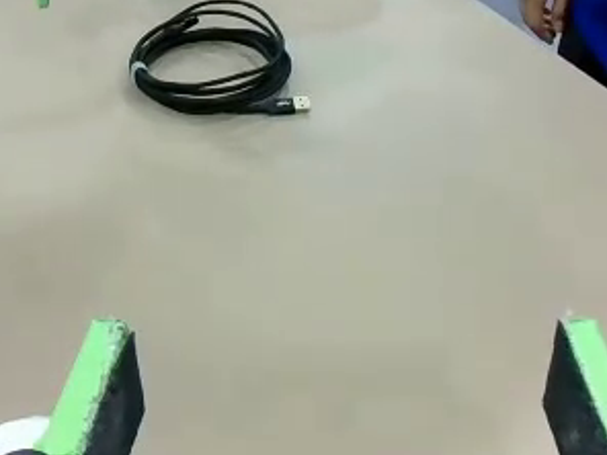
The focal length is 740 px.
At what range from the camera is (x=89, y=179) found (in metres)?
0.51

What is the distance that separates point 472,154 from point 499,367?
7.83 inches

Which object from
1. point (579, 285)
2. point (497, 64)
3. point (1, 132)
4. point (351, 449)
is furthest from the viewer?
point (497, 64)

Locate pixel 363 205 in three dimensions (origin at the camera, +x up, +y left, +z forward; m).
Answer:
(0.014, -0.041, 0.496)

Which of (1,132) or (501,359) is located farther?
(1,132)

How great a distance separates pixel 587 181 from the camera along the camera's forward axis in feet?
1.72

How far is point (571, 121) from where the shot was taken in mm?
582

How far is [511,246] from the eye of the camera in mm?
469

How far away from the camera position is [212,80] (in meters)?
0.56

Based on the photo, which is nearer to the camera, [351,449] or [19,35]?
[351,449]

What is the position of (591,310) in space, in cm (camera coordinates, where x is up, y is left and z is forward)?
(-5.3, -17.6, 42.8)

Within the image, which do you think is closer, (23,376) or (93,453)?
(93,453)

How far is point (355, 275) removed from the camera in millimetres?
448

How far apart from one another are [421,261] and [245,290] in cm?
11.1

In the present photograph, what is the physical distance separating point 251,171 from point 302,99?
9.7cm

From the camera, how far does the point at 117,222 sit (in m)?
0.47

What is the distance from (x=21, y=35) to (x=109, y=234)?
31.4cm

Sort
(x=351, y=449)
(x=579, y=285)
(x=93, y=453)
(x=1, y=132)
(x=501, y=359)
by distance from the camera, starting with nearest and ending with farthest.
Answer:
(x=93, y=453), (x=351, y=449), (x=501, y=359), (x=579, y=285), (x=1, y=132)

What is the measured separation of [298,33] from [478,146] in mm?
223

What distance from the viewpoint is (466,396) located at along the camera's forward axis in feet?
1.25

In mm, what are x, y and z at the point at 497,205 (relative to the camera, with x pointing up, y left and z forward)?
(14, -134, 500)

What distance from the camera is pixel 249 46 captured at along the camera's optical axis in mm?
655

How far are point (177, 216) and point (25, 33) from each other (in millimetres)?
321
